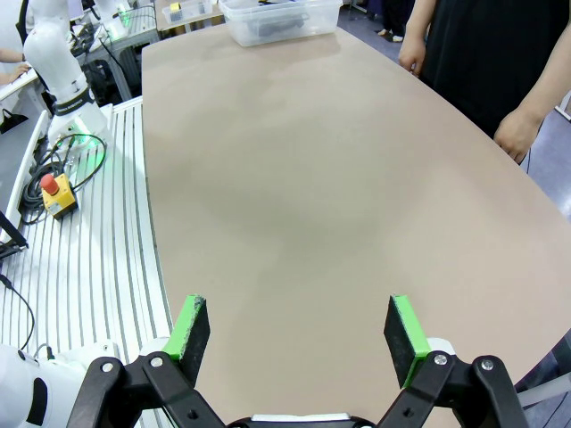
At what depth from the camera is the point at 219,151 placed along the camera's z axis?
0.51m

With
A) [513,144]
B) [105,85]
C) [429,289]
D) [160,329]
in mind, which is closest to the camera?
[429,289]

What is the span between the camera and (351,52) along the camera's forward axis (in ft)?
2.42

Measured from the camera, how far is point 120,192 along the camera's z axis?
26.92 inches

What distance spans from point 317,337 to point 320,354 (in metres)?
0.02

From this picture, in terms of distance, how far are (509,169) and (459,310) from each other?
0.30 meters

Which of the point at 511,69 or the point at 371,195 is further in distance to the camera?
the point at 511,69

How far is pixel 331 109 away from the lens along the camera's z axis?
22.45 inches

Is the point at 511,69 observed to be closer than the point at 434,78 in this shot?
Yes

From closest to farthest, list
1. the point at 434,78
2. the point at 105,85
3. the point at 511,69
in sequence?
the point at 511,69, the point at 434,78, the point at 105,85

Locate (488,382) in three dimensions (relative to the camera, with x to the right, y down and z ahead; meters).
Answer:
(0.061, 0.049, 0.075)

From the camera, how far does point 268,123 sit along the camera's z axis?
0.55 metres

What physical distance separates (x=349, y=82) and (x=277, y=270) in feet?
1.51

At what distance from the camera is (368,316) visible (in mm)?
333

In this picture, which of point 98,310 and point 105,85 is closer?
point 98,310

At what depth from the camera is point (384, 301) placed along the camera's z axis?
34.2 centimetres

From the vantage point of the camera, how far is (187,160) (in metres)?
0.51

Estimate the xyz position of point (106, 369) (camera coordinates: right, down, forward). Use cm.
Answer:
(-5.7, 4.7, 8.2)

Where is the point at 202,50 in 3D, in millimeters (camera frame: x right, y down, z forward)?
(-241, -485, 805)

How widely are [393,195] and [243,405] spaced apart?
329 mm

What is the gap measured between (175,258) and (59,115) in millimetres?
709

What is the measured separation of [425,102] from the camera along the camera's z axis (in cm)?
57.9

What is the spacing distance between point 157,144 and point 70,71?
1.519 ft
